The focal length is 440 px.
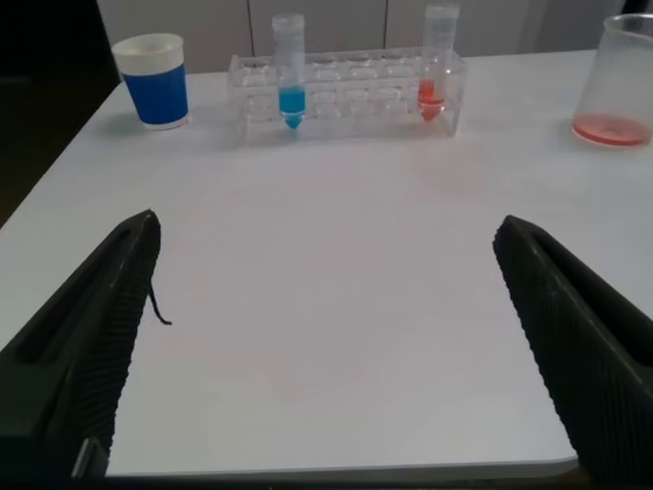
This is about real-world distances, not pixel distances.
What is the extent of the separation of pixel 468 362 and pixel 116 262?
0.226m

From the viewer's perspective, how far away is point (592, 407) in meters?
0.084

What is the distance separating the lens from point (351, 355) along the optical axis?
267mm

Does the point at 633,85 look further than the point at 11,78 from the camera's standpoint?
No

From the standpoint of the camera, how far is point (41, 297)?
0.302 metres

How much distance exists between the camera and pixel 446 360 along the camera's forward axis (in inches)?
10.50

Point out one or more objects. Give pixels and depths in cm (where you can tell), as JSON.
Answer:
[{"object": "glass beaker", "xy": [635, 79]}, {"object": "blue-pigment test tube", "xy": [291, 80], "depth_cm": 44.5}, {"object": "red-pigment test tube", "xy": [434, 75], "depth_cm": 45.4}]

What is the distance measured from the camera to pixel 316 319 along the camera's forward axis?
288 millimetres

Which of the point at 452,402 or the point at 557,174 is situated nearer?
the point at 452,402

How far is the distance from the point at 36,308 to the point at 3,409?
0.926ft

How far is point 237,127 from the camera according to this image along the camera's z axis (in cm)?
47.2

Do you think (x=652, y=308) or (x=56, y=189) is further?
(x=56, y=189)

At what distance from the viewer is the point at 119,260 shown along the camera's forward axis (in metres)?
0.091

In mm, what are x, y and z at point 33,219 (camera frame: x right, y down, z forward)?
(-266, -23, 374)

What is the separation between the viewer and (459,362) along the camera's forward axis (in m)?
0.265

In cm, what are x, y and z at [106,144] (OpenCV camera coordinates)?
(-25.2, -11.5, 48.2)

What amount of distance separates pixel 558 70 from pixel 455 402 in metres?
0.550

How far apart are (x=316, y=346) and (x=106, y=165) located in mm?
321
